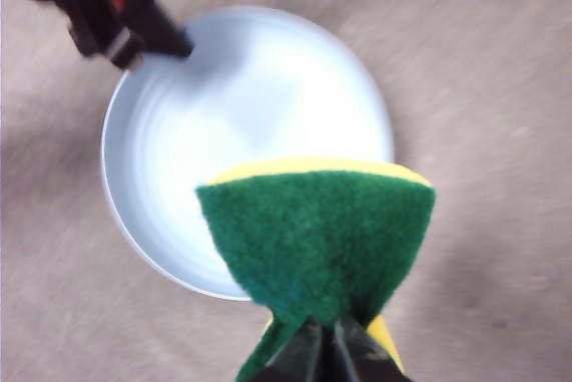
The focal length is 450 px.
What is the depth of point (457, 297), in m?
0.337
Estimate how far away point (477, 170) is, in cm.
37.6
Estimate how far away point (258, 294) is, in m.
0.139
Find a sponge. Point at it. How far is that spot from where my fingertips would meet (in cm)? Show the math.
Where the fingertips would meet: pixel (328, 326), depth ≈ 13.4 cm
Sponge: pixel (319, 236), depth ≈ 12.9 cm
Forward = object depth - fingertip depth = 12.9 - 13.4 = -0.5 cm
Right of the fingertips ≈ -0.3 cm
Down from the fingertips ≈ -2.7 cm
Straight-line distance = √(forward² + right² + down²) = √((-0.5)² + (-0.3)² + (-2.7)²) = 2.8 cm
